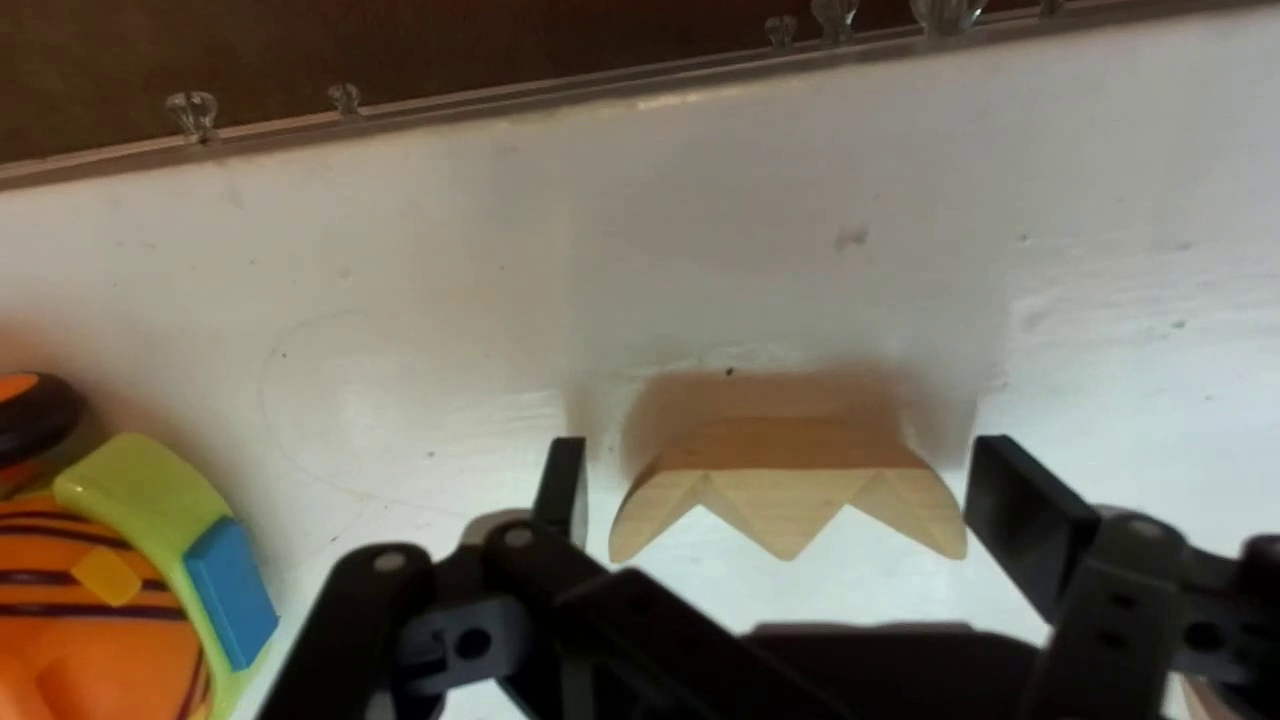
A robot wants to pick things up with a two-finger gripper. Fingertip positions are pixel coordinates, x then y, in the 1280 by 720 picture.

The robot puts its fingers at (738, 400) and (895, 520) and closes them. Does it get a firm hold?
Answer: No

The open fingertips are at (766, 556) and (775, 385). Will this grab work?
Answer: Yes

